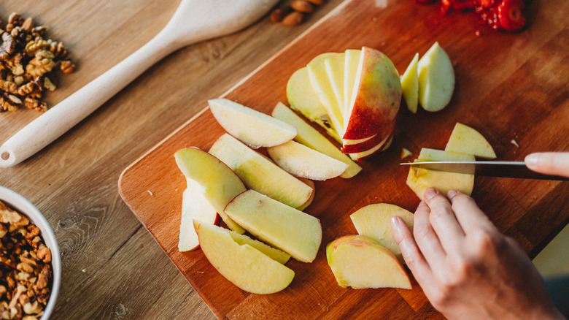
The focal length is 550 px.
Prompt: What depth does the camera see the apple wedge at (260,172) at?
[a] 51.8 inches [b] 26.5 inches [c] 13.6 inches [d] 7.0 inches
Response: [c] 13.6 inches

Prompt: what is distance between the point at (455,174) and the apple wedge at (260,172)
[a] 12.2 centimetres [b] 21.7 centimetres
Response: [a] 12.2 centimetres

